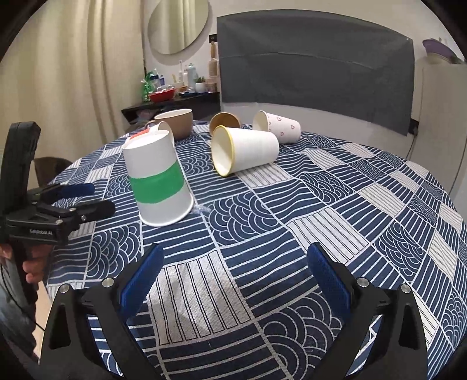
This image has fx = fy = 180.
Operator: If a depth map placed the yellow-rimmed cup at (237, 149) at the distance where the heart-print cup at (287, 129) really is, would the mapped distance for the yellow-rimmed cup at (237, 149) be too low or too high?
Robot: Too high
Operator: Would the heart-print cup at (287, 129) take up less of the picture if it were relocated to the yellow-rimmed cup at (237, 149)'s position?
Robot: No
